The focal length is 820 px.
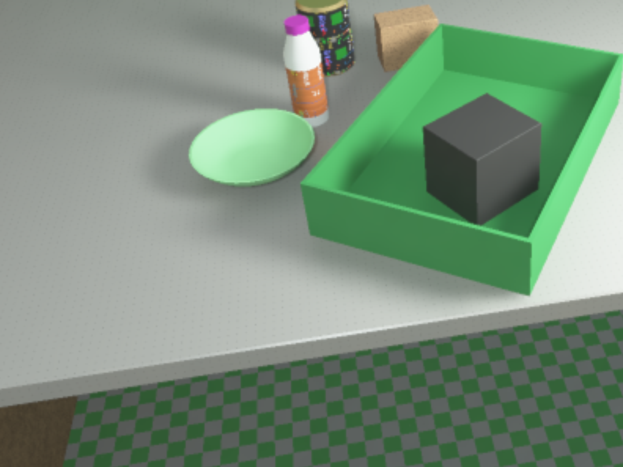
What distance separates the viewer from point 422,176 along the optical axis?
981 millimetres

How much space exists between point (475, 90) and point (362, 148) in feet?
0.735

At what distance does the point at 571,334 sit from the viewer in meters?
1.935

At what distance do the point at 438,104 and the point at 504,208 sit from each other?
238 mm

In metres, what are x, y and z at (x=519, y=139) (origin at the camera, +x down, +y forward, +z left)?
(-0.102, 0.861, -0.224)

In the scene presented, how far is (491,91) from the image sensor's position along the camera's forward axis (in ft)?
3.601

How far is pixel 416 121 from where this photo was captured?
1.068m

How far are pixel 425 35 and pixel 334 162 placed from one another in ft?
1.061

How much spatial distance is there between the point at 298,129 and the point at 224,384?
106.7cm

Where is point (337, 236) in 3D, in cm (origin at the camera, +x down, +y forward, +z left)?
(0.3, 91.3, -2.9)

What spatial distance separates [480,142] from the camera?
85.8 cm

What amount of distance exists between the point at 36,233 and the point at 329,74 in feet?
1.454

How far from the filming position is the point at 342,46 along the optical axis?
45.51 inches

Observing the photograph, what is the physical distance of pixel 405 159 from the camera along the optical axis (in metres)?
1.011

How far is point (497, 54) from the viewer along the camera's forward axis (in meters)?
1.090

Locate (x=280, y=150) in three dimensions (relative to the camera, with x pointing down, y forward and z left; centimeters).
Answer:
(-10.7, 105.9, 3.9)

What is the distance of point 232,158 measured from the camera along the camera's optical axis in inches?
41.76
